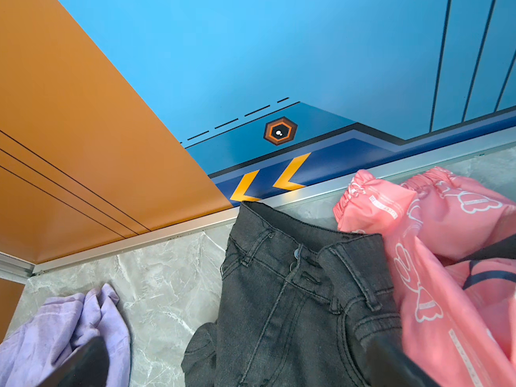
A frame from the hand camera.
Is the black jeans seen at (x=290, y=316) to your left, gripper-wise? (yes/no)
No.
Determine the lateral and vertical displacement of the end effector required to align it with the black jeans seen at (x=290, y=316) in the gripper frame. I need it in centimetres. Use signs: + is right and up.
(+6.3, -16.4)
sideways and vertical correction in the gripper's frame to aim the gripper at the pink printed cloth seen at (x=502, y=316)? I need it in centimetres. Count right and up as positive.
(+16.3, -4.6)
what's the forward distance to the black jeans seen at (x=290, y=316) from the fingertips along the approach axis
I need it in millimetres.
154
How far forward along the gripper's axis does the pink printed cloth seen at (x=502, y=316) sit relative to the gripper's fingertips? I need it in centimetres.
5.1
